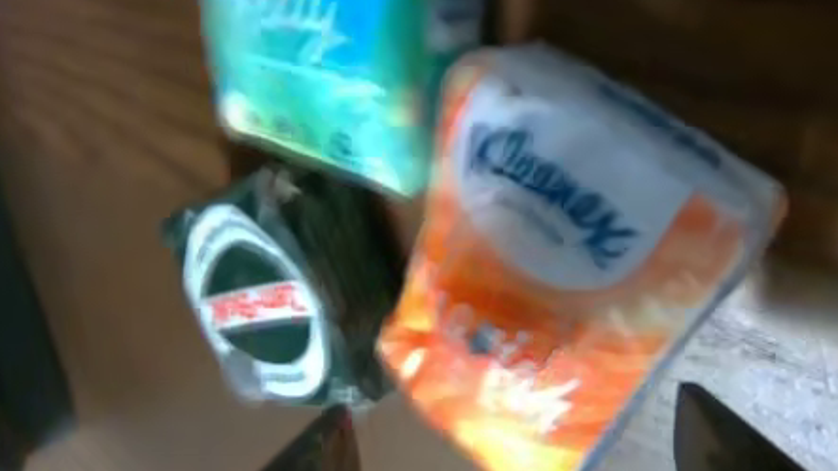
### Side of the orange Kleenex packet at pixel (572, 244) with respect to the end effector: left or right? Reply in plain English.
From what I can see, right.

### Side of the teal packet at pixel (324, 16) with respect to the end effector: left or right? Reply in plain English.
From what I can see, left.

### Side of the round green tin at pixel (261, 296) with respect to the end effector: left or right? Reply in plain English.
From what I can see, left.

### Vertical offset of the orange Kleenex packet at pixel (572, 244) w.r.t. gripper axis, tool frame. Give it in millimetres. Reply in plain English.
You need 29 mm up.

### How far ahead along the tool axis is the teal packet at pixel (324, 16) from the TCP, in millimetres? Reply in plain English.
Approximately 37 mm.

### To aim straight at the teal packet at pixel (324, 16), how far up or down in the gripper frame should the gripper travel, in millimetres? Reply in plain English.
60 mm up.

